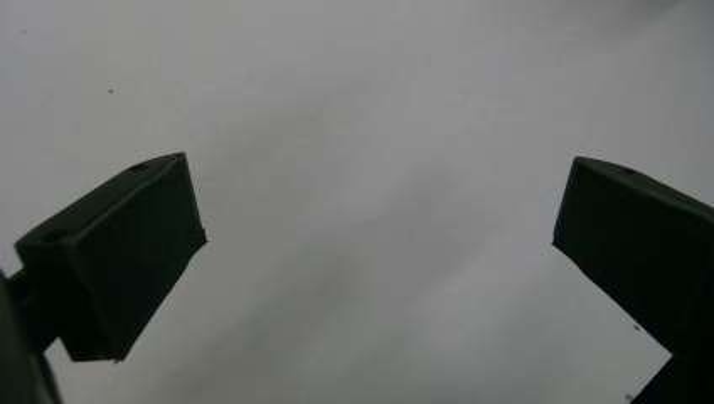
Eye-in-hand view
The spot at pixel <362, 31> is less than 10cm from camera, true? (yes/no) No.
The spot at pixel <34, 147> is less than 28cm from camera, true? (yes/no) Yes.
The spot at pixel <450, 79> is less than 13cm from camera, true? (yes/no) No.
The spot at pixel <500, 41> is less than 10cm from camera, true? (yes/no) No.
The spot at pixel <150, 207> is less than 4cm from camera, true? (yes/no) No.
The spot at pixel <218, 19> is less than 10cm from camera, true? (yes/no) No.
